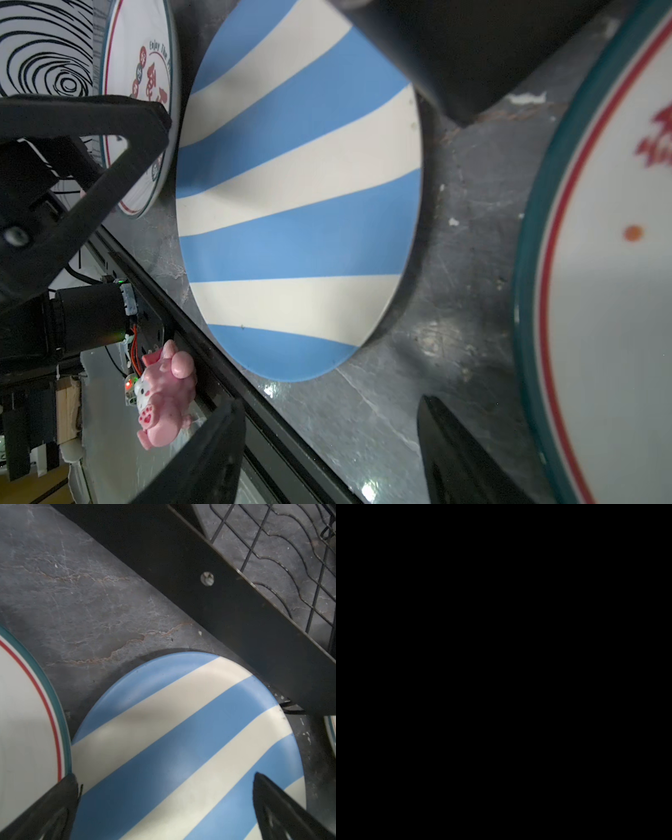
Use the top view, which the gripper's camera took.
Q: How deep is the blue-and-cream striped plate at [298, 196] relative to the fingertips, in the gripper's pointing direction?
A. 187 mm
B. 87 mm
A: B
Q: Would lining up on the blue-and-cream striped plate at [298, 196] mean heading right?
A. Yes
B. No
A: B
